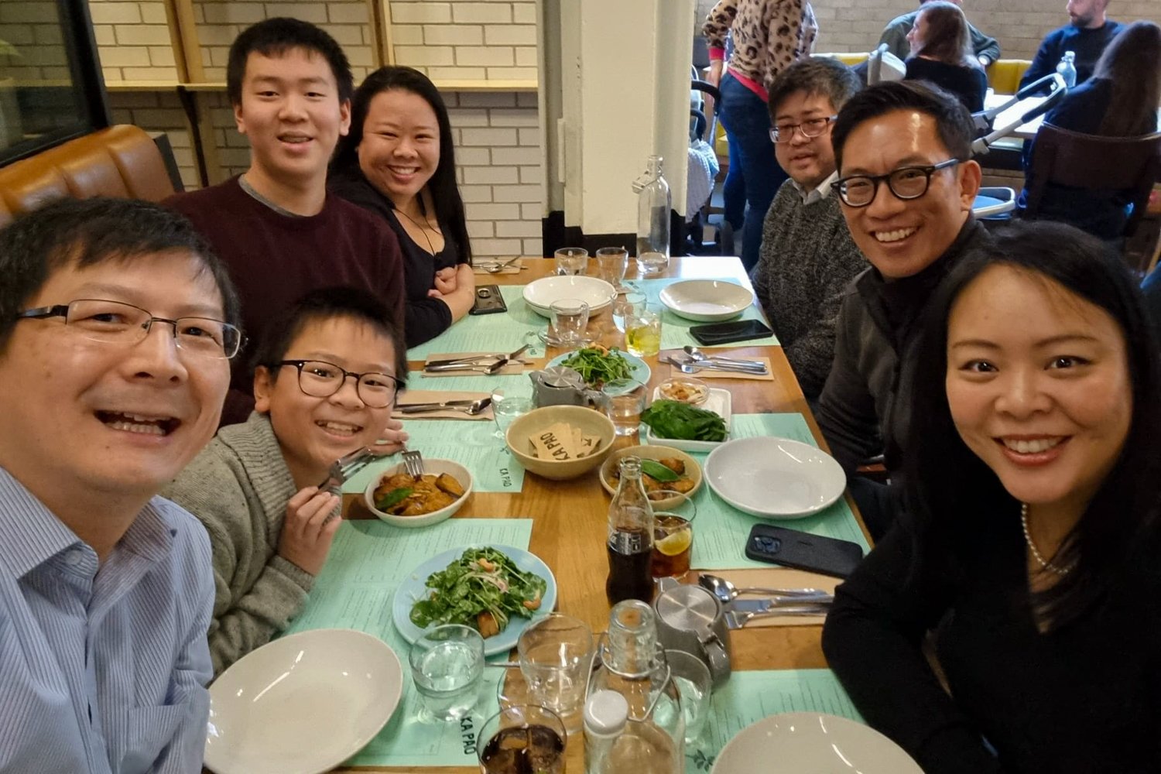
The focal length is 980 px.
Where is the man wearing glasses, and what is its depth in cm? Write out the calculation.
Pixel: (902, 255)
Edges: (871, 530), (919, 85)
Apparent size = √((919 − 871)² + (530 − 85)²) = 448 px
Physical size ≈ 61.8 cm
Depth = focal length × physical size ÷ apparent size = 980 × 61.8 ÷ 448 = 135.2 cm
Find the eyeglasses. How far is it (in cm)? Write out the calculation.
Pixel: (139, 327)
Edges: (18, 313), (239, 343)
Apparent size = √((239 − 18)² + (343 − 313)²) = 223 px
Physical size ≈ 16.8 cm
Depth = focal length × physical size ÷ apparent size = 980 × 16.8 ÷ 223 = 73.8 cm
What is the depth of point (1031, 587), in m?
0.915
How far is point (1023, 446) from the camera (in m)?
0.866
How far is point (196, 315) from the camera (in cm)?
77.0
